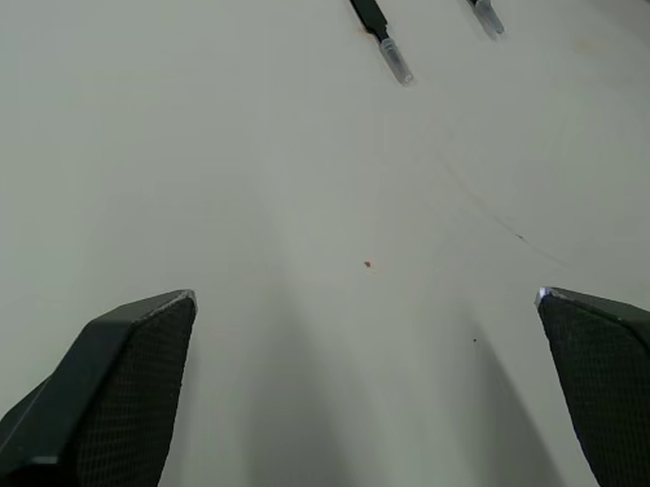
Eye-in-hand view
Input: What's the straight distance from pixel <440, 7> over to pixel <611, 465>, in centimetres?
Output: Straight line: 18.1 cm.
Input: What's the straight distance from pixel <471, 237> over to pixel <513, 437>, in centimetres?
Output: Straight line: 5.3 cm.
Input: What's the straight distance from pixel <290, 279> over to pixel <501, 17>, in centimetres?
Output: Straight line: 14.3 cm.
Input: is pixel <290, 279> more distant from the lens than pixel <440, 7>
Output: No.
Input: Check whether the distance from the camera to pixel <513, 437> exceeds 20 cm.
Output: No.
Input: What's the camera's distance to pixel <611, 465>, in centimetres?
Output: I'd estimate 7.6 cm.
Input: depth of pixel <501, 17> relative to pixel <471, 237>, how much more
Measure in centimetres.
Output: The gap is 6.0 cm.
